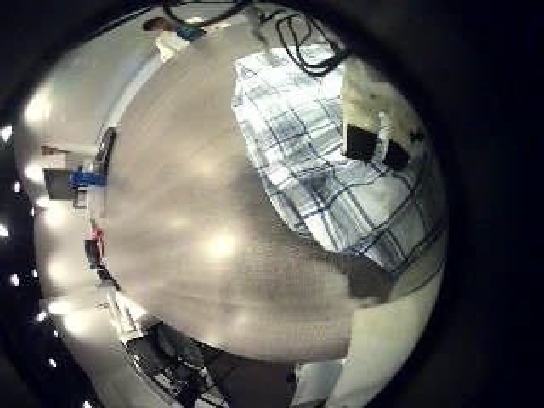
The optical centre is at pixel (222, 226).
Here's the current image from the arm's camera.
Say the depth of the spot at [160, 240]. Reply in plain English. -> Somewhere near 218 mm.
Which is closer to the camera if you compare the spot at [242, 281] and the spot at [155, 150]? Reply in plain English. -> The spot at [242, 281] is in front.
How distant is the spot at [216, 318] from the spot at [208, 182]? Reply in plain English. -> About 187 mm.
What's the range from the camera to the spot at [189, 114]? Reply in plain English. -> Maybe 174 mm.
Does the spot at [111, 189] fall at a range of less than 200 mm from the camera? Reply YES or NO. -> NO
